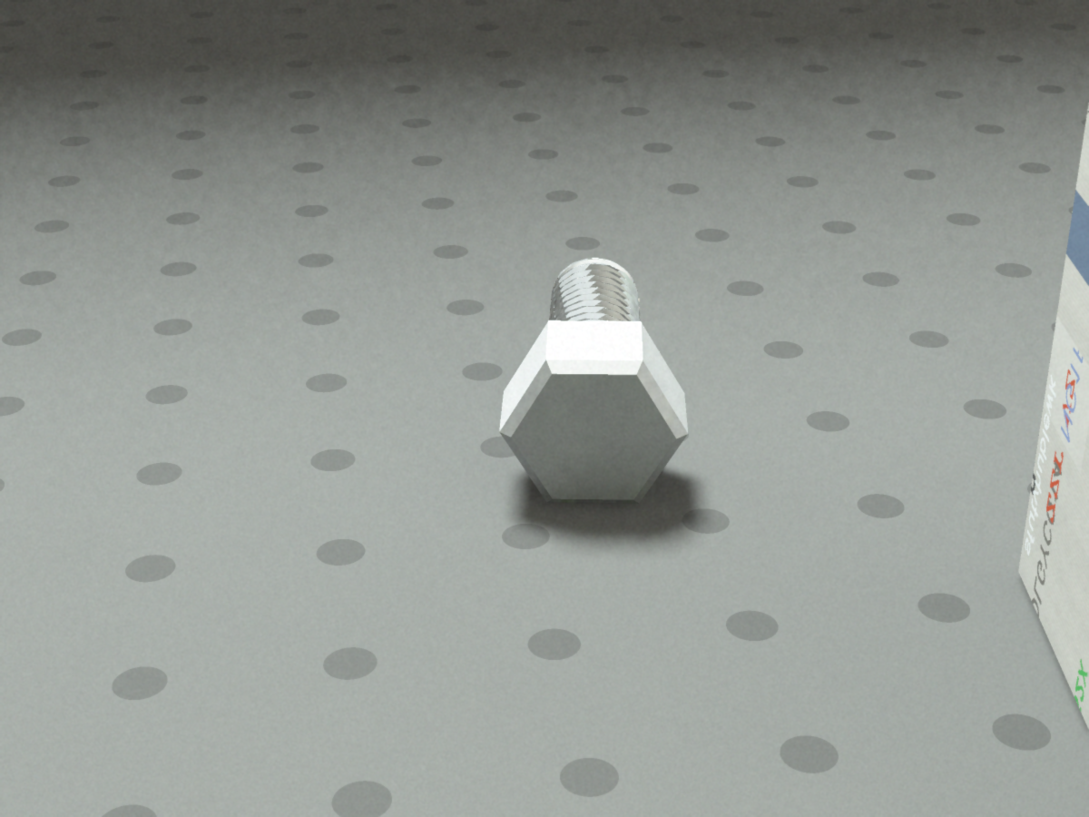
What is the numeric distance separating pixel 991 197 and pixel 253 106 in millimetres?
187

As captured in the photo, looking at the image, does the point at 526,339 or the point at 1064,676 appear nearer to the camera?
the point at 1064,676

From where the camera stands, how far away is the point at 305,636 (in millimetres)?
236

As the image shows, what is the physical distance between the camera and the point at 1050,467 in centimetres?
23.2

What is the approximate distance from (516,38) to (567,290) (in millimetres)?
220

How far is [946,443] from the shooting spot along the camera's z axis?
28.3 cm

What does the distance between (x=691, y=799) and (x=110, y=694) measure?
78 millimetres

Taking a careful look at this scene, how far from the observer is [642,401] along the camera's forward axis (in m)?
0.257

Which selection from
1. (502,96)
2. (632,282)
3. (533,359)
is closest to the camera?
(533,359)

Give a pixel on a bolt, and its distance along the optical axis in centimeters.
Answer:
[593,394], 25.6 centimeters

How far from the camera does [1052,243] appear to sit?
35.8 cm

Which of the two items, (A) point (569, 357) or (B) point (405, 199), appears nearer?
(A) point (569, 357)

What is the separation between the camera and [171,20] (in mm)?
514

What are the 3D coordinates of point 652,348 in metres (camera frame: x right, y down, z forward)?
(0.017, -0.009, 0.266)

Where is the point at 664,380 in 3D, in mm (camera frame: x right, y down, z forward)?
(18, -4, 263)

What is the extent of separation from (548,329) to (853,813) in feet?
0.305

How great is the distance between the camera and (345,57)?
479 mm

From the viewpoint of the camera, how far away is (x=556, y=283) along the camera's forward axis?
303 millimetres
